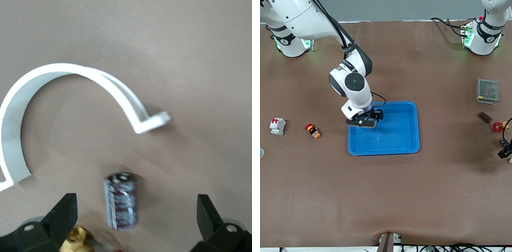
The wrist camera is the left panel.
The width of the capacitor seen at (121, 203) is 0.029 metres.
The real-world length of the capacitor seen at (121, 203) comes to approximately 0.053 metres.
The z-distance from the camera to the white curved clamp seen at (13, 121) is 0.213 metres.
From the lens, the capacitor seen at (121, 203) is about 0.187 metres away.
